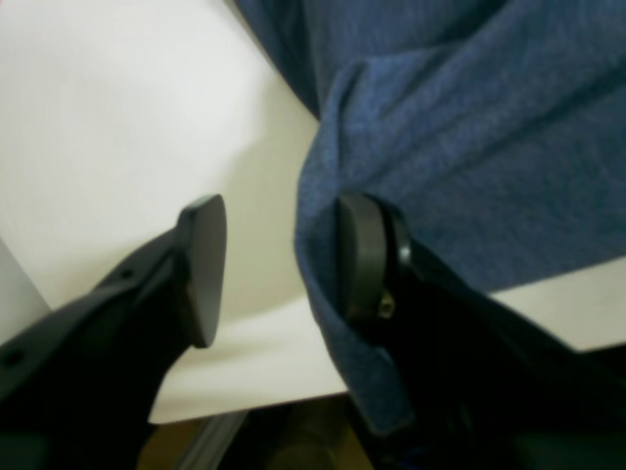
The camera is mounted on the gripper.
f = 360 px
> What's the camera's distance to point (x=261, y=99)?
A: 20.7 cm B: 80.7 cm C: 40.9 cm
A
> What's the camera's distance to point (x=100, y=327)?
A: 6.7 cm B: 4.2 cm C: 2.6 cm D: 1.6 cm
A
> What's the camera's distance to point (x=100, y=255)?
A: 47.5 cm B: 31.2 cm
B
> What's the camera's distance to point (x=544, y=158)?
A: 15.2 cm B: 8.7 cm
A
